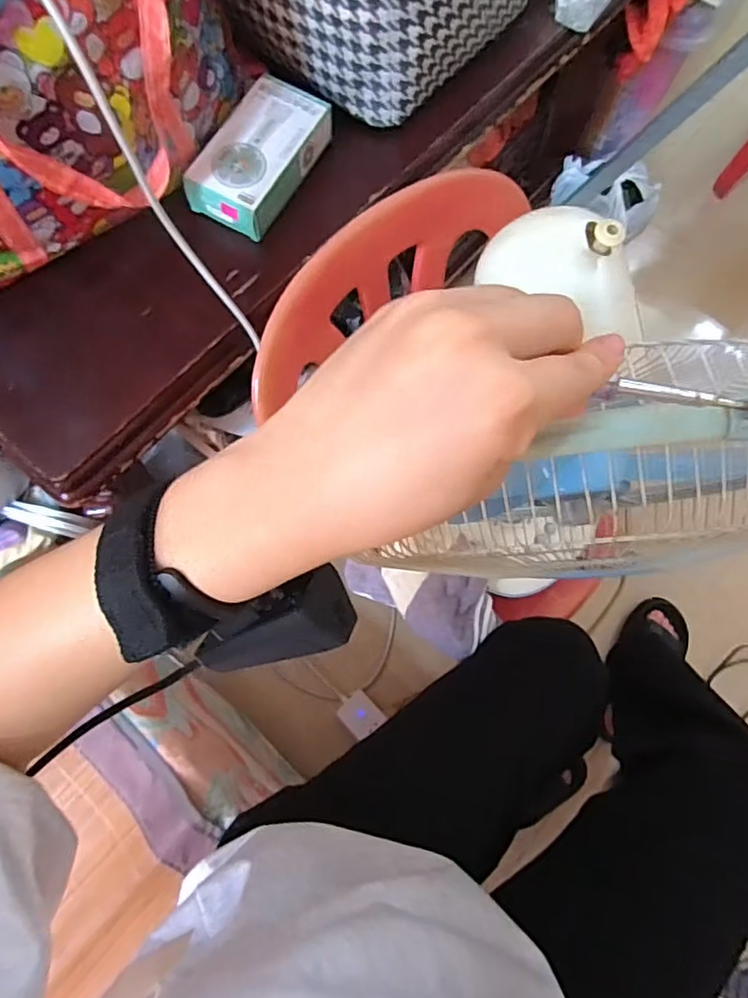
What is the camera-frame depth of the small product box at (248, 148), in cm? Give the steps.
Edge pixels: (305, 92), (212, 220)
Actual span parallel to the image plane: about 18.7 cm
Span in pixels = sqrt((305 - 212)^2 + (220 - 92)^2) = 158 px
Focal length: about 560 px
Distance from the camera = focal length * actual span / span in pixels = 560 * 18.7 / 158 = 66.3 cm
